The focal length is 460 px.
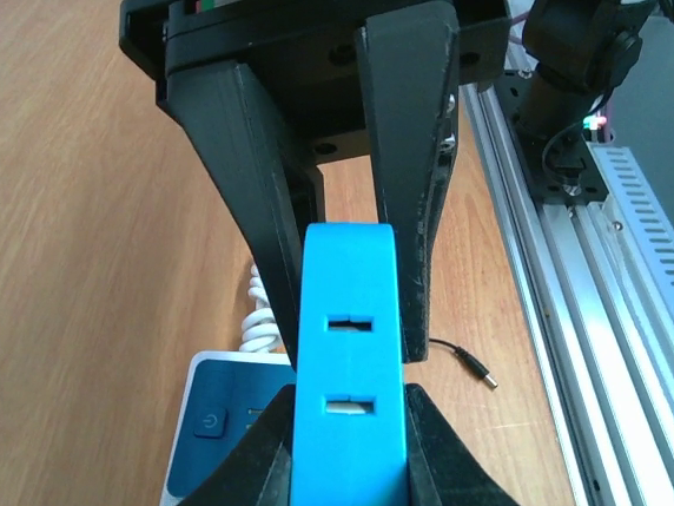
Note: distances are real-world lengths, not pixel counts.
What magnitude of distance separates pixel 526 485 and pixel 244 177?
265 mm

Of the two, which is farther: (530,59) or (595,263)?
(530,59)

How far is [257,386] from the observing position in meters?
0.213

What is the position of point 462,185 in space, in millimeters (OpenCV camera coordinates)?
(116, -62, 422)

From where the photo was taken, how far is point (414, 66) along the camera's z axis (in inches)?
3.84

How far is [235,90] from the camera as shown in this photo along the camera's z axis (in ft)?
0.349

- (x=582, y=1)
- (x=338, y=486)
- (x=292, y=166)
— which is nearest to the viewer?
(x=338, y=486)

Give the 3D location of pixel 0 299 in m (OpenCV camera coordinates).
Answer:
(-0.240, 0.033, 0.333)

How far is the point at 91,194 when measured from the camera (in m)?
0.395

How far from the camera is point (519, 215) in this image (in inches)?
15.90

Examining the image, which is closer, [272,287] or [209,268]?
[272,287]

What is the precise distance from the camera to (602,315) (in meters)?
0.343

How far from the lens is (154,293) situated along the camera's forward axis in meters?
0.341

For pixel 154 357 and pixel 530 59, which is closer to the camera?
pixel 154 357

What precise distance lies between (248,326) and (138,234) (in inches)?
5.45

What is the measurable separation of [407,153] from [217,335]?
25.6 cm

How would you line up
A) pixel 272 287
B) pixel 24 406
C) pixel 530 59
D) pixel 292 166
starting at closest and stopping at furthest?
pixel 272 287 → pixel 292 166 → pixel 24 406 → pixel 530 59

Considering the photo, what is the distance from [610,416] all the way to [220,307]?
276 millimetres

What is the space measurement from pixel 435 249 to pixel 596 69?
19.5 cm

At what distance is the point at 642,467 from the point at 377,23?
1.029 ft

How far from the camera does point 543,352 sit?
12.94 inches

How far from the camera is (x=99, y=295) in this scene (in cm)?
33.8

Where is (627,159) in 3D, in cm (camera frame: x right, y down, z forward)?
(28.9, -9.3, 44.7)
